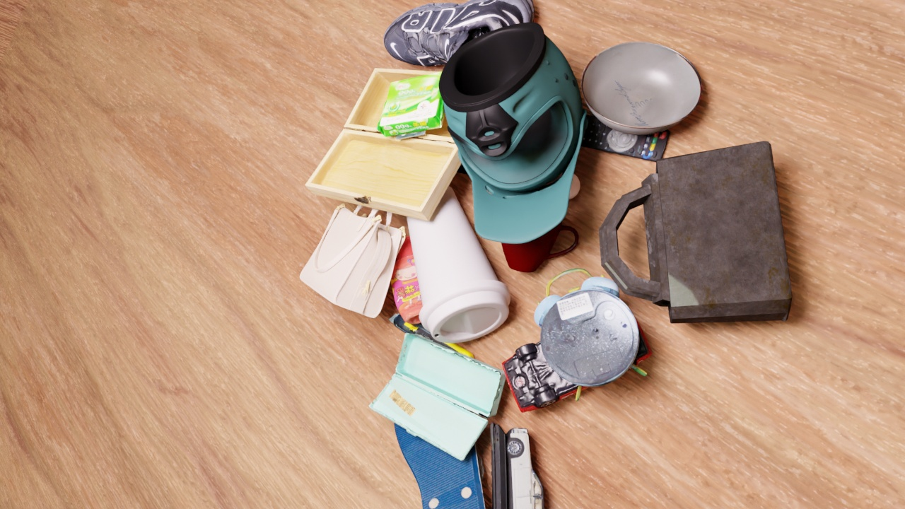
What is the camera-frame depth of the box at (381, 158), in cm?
101.4
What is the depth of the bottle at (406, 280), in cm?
101.4
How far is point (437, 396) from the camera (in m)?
0.907
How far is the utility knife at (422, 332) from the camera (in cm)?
100.1
